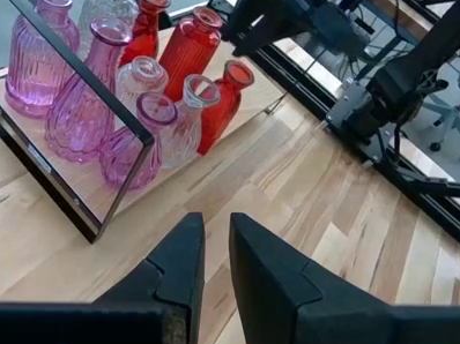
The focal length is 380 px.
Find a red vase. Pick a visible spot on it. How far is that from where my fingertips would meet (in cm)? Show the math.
Where the fingertips would meet: at (220, 230), depth ≈ 11.0 cm
Red vase: at (195, 38), depth ≈ 40.1 cm
Forward = object depth - fingertip depth = 40.1 - 11.0 = 29.1 cm
Right of the fingertips ≈ 0.0 cm
Down from the fingertips ≈ -15.4 cm
Distance = sqrt(forward^2 + right^2 + down^2) = sqrt(29.1^2 + 0.0^2 + (-15.4)^2) = 32.9 cm
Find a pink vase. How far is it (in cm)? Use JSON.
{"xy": [156, 109], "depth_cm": 31.8}
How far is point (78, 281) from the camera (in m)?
0.363
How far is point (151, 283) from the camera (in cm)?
6.5
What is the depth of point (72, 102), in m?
0.346
